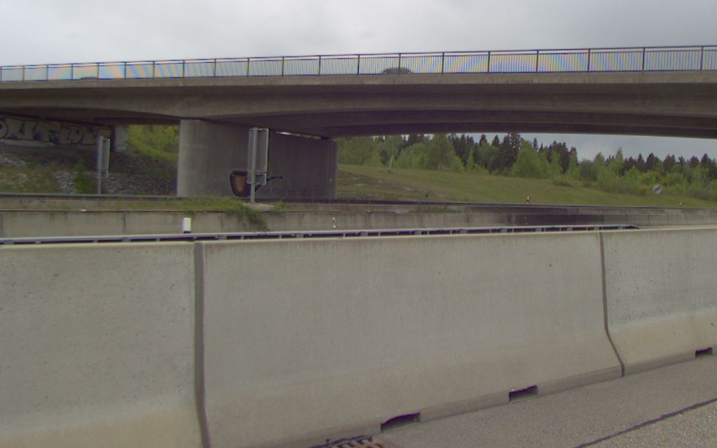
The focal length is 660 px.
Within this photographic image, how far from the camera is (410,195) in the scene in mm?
62339

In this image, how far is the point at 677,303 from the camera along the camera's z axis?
20.0ft

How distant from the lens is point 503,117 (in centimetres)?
3973

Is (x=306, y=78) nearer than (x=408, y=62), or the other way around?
(x=408, y=62)

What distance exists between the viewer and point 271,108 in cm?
4141

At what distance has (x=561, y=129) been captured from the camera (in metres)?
43.1

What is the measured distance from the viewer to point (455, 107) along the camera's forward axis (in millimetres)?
35978

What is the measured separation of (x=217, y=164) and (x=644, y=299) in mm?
41504

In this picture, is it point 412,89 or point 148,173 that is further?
point 148,173

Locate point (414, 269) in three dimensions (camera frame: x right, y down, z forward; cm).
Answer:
(39, 29, 449)

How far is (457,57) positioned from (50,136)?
4142 cm

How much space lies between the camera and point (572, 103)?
33.0m

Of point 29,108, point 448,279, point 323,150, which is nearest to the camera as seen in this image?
point 448,279

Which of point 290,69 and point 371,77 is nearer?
point 371,77

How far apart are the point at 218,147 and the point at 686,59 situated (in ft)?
96.8

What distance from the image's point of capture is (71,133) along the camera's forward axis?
60.7 meters

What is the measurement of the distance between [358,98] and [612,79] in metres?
14.7

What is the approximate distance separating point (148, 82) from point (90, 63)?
18.2 ft

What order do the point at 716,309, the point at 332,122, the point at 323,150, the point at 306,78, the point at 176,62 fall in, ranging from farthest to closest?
the point at 323,150 → the point at 332,122 → the point at 176,62 → the point at 306,78 → the point at 716,309

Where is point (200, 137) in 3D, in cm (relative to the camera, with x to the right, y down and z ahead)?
(-1040, -556, 4420)

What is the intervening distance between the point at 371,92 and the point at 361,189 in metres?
25.3

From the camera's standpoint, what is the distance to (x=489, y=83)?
108 ft

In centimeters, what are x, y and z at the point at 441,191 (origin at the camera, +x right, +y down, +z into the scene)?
(892, -340, 6939)
